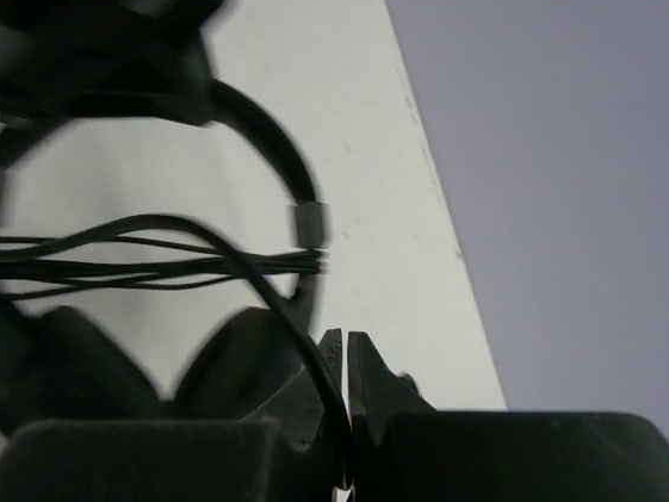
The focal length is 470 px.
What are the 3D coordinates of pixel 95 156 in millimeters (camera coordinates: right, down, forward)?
(-199, -78, 394)

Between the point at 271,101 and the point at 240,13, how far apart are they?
9.8 centimetres

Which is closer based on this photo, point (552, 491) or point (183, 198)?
point (552, 491)

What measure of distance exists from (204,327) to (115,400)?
0.243 metres

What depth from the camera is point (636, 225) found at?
521mm

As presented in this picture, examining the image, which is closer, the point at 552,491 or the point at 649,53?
the point at 552,491

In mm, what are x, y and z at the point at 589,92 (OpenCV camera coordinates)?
(286, -178, 516)

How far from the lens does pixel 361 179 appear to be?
0.585m

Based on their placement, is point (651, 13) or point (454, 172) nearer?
point (651, 13)

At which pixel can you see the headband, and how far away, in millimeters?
(276,140), 233 millimeters

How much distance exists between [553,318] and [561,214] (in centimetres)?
14.6

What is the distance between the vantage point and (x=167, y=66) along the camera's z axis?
0.174m

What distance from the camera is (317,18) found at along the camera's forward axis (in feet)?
1.889

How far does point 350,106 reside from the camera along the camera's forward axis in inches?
23.23

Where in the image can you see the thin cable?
(138, 268)

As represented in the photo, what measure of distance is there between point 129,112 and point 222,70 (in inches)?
11.93

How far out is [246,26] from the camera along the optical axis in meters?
0.508

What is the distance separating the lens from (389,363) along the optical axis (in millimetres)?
571

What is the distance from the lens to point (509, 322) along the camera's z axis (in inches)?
26.44
